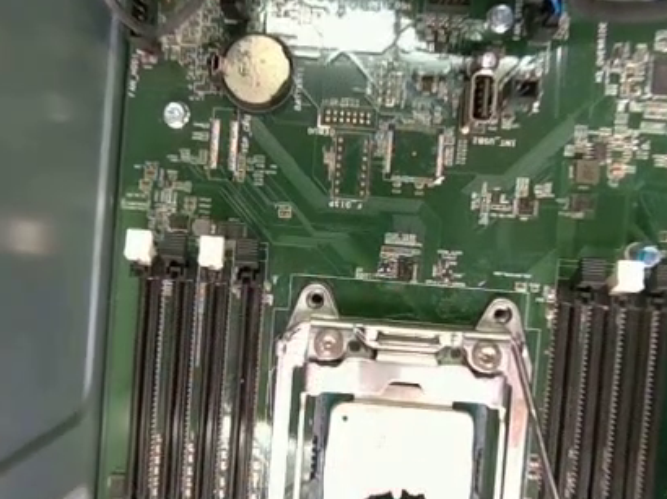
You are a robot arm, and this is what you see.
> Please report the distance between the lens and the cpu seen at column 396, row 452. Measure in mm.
approximately 185 millimetres
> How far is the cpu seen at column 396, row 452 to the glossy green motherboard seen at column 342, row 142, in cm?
approximately 9.3 centimetres
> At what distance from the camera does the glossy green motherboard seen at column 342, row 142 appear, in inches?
approximately 7.6 inches
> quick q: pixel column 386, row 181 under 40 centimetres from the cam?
yes
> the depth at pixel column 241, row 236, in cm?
approximately 19.3 centimetres
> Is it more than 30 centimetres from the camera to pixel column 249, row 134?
no
